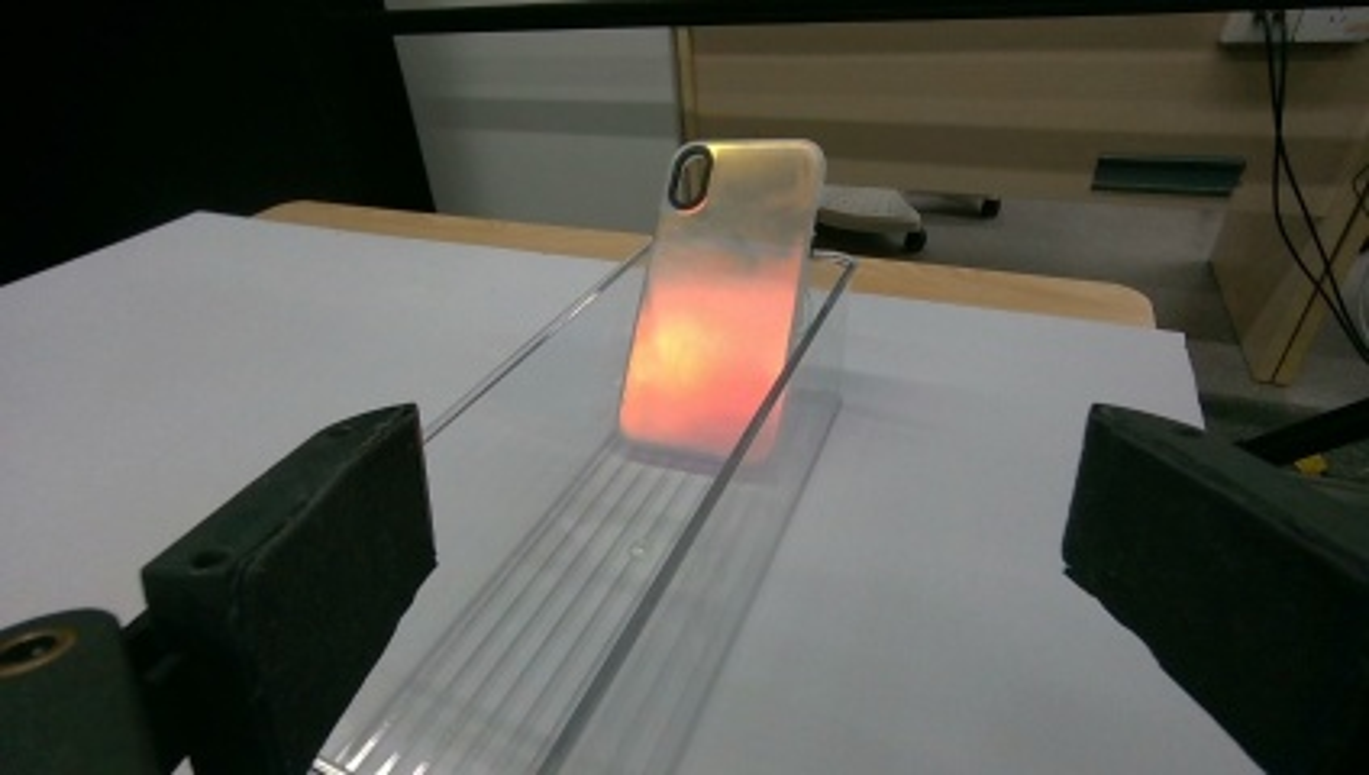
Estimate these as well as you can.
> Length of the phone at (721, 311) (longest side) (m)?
0.143
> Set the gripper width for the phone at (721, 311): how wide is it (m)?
0.070
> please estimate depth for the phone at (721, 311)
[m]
0.306
